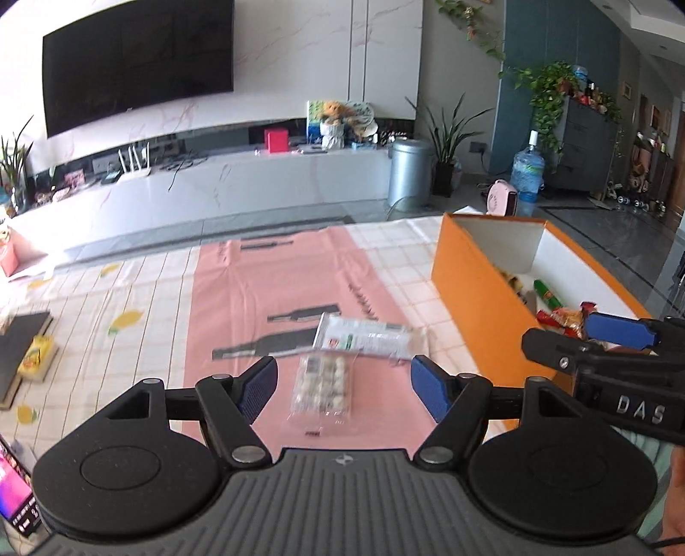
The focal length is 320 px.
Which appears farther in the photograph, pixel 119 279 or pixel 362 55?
pixel 362 55

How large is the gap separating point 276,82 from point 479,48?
149.0 cm

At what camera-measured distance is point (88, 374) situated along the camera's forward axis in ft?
0.99

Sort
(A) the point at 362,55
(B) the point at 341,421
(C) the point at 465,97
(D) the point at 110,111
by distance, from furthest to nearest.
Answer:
(C) the point at 465,97 > (A) the point at 362,55 > (D) the point at 110,111 > (B) the point at 341,421

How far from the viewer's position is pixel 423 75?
1.74 meters

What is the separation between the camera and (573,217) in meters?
2.00

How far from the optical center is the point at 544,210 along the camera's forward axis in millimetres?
2041

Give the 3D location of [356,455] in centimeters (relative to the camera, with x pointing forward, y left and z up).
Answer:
(6.0, -0.3, -3.5)

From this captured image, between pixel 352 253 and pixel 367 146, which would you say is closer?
pixel 352 253

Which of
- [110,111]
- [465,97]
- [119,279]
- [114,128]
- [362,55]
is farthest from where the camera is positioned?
[465,97]

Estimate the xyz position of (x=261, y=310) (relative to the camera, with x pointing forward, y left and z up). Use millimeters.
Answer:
(422, 111, -32)

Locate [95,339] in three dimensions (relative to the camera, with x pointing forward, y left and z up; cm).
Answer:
(34.8, 35.3, -7.6)

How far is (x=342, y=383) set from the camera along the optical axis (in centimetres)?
31.9

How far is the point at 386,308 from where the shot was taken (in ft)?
1.43

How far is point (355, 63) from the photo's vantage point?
1577 millimetres

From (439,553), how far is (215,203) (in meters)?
1.76

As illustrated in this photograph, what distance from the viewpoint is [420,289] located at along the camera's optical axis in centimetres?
47.3

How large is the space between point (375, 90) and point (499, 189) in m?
0.97

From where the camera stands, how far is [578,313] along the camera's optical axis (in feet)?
1.14

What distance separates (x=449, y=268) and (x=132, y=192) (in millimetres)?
1637

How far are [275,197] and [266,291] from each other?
4.421 feet

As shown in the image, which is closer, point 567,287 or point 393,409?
point 393,409

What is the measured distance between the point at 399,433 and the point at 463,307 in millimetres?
187
